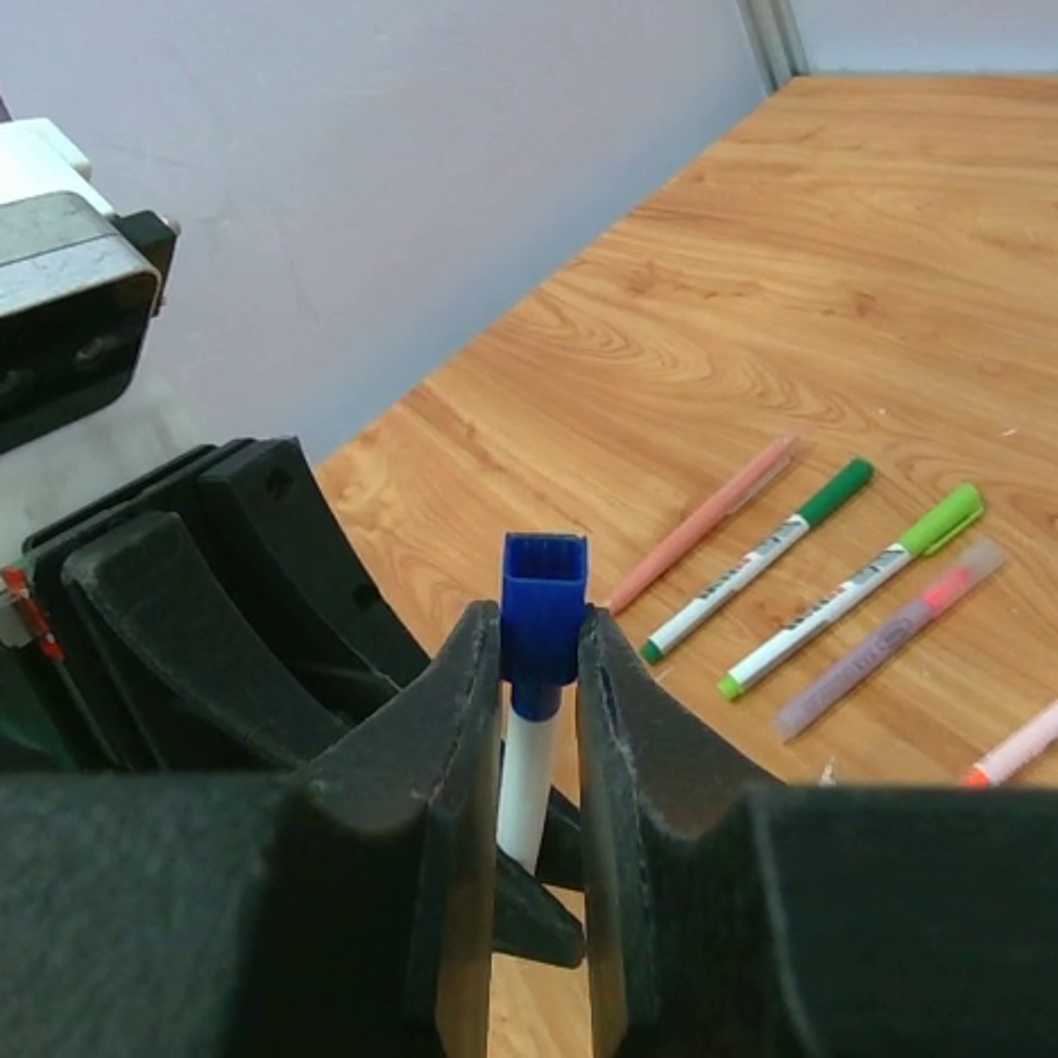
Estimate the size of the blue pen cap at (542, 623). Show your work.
True size ≈ 2.3 cm
Edges: (540, 685), (547, 535)
Apparent size = √((547 - 540)² + (685 - 535)²) = 150 px
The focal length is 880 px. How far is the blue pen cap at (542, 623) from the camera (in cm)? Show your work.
Depth = focal length · true size / apparent size = 880 · 2.3 / 150 = 13.5 cm
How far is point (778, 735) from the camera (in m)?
0.349
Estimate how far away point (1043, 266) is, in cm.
46.8
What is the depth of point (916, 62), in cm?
70.5
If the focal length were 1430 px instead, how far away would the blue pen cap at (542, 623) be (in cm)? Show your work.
Depth = focal length · true size / apparent size = 1430 · 2.3 / 150 = 21.9 cm
